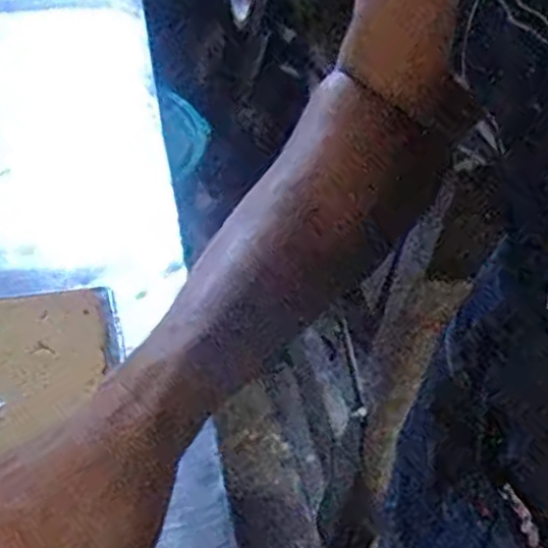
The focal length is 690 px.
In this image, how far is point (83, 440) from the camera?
0.254 m

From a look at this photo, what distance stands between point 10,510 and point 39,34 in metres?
0.850

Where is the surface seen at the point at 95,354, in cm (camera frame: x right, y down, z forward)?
(-12.4, 5.6, 46.1)

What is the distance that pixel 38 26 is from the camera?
949mm

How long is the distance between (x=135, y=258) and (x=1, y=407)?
0.759 meters

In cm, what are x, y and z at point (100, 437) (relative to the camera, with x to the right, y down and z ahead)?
(-6.6, 6.2, 25.2)

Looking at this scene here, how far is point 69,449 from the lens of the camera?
253mm

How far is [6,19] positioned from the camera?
0.937m

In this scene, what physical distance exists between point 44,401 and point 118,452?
203 mm

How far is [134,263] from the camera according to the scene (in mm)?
1166

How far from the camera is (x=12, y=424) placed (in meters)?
0.417

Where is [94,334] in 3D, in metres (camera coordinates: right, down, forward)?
(-0.128, 0.043, 0.473)

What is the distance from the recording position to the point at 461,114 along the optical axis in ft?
1.156

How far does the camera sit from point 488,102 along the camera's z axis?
35.0 centimetres

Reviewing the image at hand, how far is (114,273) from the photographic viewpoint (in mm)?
1133
